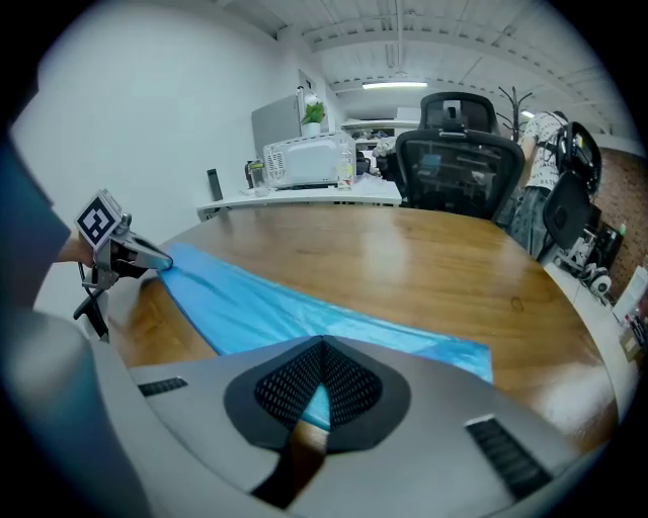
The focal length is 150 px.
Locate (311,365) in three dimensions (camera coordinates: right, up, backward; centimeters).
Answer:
(-0.8, -7.4, -9.1)

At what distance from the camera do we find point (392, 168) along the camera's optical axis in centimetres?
156.0

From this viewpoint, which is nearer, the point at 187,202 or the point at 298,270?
the point at 298,270

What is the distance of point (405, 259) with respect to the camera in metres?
0.191

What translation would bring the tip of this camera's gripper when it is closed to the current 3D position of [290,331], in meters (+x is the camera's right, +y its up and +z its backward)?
(-0.020, -0.009, -0.013)

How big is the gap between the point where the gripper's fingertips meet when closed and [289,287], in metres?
0.071

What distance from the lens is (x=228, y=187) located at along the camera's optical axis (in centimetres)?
104.4

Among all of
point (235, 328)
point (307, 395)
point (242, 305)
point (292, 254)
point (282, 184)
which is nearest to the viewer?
point (307, 395)

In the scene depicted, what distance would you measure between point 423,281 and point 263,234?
30.4 cm

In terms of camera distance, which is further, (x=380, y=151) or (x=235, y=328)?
(x=380, y=151)

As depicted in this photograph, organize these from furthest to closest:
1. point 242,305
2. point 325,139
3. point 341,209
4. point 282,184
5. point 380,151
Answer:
point 380,151 → point 282,184 → point 325,139 → point 341,209 → point 242,305

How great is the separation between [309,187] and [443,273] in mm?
725

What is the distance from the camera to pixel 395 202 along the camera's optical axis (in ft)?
1.412

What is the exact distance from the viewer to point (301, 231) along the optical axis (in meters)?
0.307

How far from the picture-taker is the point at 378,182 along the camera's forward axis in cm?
50.7

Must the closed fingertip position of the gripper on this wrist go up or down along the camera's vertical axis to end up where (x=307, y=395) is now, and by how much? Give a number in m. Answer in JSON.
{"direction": "down", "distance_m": 0.042}

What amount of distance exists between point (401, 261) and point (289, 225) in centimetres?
25.5

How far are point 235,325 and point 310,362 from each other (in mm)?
83

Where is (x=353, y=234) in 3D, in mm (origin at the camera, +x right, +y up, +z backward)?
(57, 43, -272)

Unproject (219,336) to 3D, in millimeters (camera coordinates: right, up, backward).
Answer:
(-96, -73, -116)

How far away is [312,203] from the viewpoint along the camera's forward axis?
1.740 ft

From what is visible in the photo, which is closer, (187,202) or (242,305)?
(242,305)

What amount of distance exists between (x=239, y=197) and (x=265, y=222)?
605 mm

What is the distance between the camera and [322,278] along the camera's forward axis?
0.176m

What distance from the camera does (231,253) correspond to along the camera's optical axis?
0.255 metres

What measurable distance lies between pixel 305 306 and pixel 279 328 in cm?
3.1

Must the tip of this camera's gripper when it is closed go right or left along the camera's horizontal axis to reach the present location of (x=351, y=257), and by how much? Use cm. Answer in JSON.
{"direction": "right", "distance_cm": 4.7}
